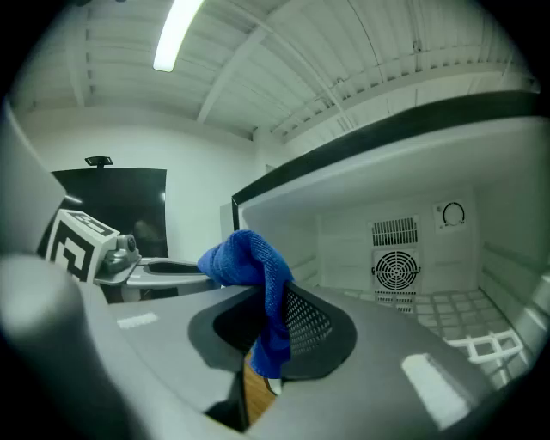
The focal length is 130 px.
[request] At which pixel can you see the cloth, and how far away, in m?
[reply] 250,258, 0.1 m
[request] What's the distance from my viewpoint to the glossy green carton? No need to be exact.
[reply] Not visible.
